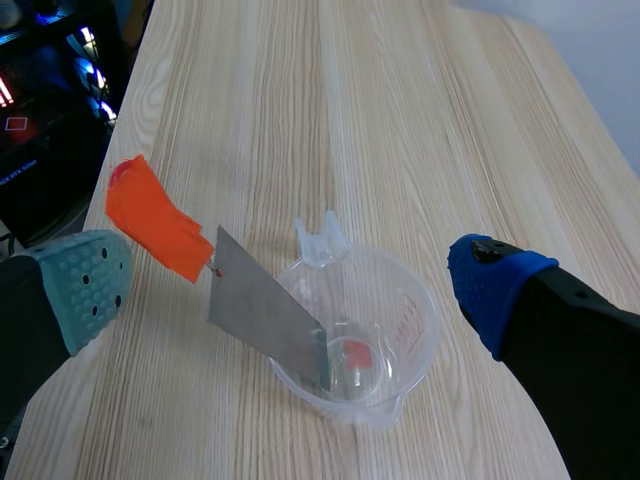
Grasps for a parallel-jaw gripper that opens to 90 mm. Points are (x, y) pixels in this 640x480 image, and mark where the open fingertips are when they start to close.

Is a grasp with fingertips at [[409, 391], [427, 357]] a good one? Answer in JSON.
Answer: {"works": false, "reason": "slips"}

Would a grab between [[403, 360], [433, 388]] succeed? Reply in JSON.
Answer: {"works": true}

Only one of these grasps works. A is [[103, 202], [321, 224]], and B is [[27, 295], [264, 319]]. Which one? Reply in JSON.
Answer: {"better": "A", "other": "slips"}

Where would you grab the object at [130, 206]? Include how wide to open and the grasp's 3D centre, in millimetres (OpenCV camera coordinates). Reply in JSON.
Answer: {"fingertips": [[110, 212], [302, 267]], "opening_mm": 72, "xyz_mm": [-43, 1, 142]}

